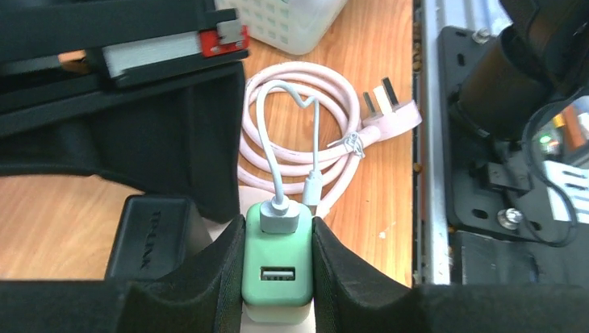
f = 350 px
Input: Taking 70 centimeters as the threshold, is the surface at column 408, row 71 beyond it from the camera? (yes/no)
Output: no
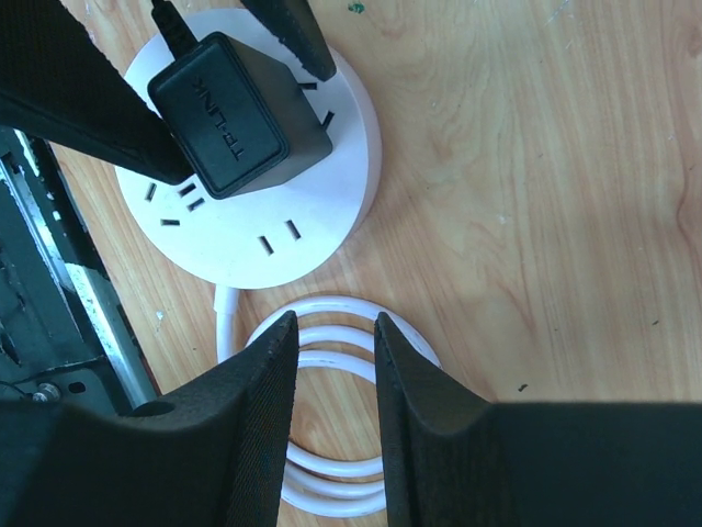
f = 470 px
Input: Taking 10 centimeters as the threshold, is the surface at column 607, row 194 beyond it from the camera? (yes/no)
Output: yes
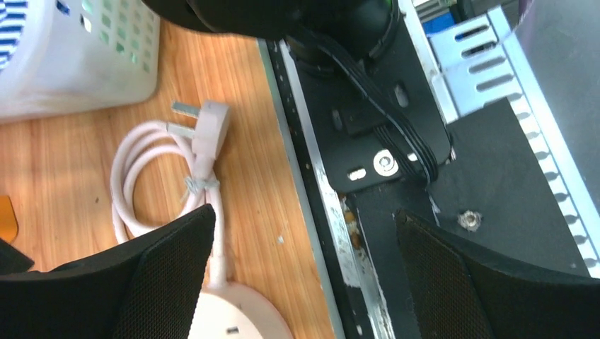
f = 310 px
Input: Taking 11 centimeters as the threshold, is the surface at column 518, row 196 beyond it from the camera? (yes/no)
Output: yes
